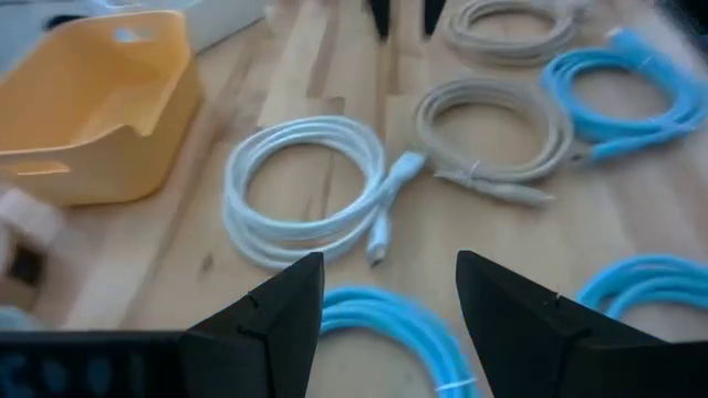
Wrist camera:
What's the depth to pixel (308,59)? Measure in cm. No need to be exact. 43
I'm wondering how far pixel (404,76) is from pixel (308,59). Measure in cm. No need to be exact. 12
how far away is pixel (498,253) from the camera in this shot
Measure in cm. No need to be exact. 25
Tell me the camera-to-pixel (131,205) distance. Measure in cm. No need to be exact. 31
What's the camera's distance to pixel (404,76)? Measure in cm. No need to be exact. 39
